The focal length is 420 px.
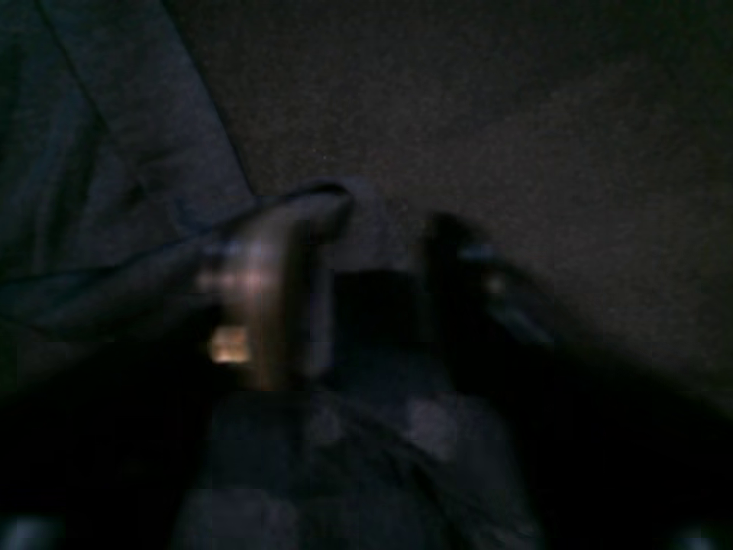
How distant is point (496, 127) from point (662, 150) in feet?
0.200

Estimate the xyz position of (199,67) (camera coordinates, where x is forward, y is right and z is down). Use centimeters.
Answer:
(14.6, -5.9, -7.3)

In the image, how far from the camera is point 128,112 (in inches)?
5.63

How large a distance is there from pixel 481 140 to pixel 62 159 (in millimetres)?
148

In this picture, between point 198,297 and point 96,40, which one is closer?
point 198,297

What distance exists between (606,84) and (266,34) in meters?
0.122

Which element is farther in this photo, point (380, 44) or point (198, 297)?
point (380, 44)

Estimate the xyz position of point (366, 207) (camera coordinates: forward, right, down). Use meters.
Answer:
(0.143, 0.000, -0.023)

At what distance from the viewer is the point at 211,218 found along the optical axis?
0.474 ft

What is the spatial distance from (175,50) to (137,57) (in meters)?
0.014

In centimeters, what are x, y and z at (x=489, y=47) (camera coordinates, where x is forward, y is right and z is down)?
(14.9, 4.3, -8.0)

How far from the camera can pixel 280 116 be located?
0.484ft

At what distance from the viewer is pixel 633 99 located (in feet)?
0.495

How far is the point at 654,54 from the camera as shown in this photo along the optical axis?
0.150m

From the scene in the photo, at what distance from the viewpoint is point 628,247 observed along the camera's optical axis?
153 millimetres

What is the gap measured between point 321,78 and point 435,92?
1.60 inches

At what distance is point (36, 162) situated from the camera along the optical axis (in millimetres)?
144

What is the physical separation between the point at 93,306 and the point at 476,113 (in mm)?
142

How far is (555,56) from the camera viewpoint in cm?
15.0

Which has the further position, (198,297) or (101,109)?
(101,109)

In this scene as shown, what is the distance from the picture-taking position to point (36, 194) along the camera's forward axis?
14.4 cm
